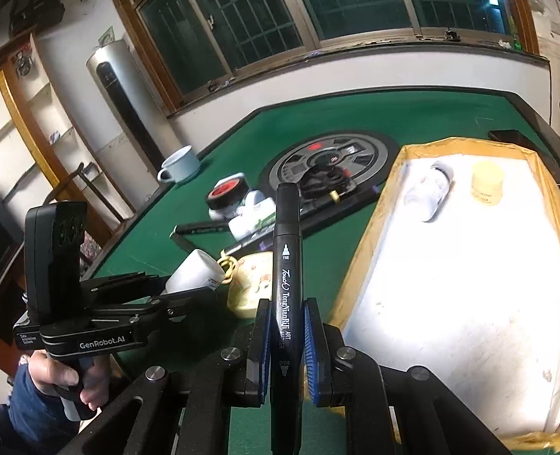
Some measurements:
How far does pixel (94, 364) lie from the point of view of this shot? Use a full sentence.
Pixel (94, 364) sits 5.4 in from the camera.
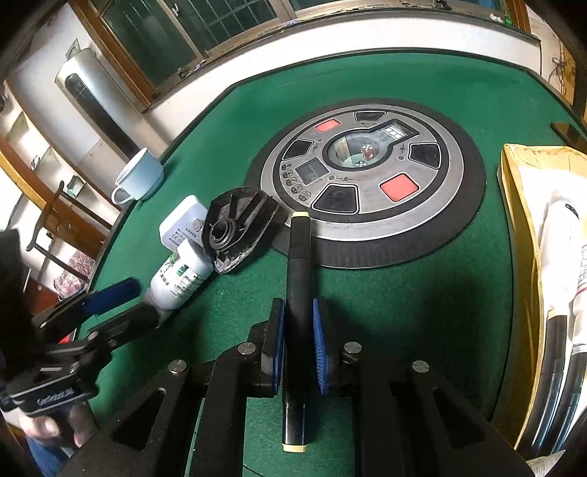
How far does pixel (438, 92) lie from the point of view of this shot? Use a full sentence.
Pixel (438, 92) sits 7.5 in from the camera.
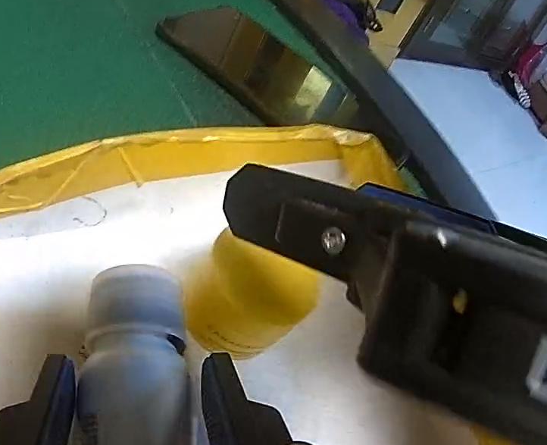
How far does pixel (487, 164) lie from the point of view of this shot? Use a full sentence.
Pixel (487, 164) sits 87.1 in from the camera.
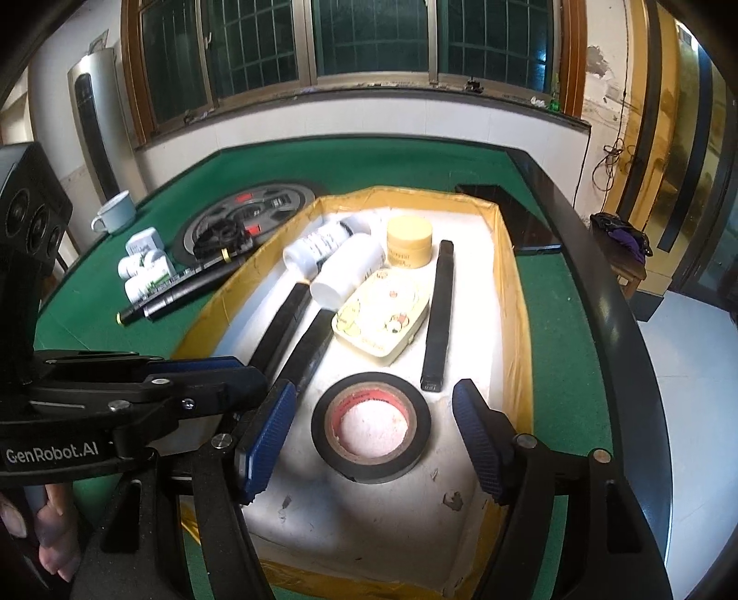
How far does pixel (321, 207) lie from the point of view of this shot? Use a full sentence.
Pixel (321, 207) sits 10.9 in from the camera.
